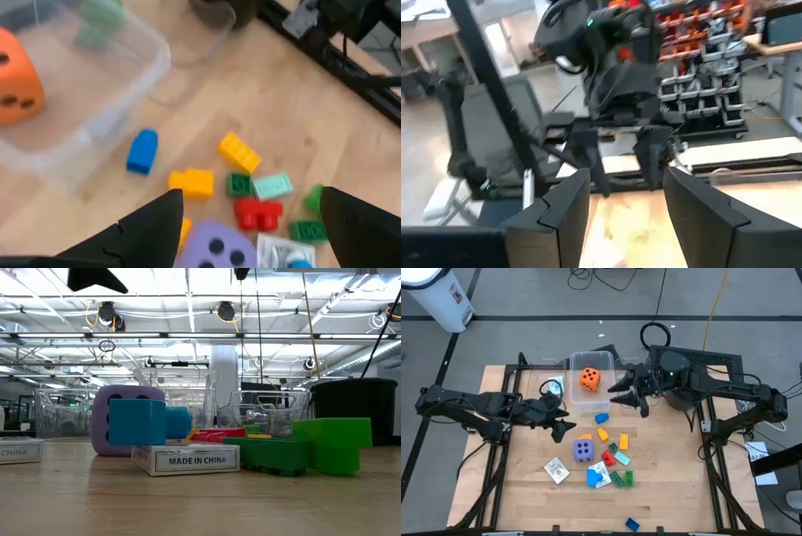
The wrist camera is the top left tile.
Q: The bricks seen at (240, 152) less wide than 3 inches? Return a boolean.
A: True
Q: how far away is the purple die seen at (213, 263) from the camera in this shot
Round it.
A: Approximately 27 centimetres
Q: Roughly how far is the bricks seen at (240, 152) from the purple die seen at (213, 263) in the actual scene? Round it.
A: Approximately 19 centimetres
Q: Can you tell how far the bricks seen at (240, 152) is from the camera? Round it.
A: Approximately 42 centimetres
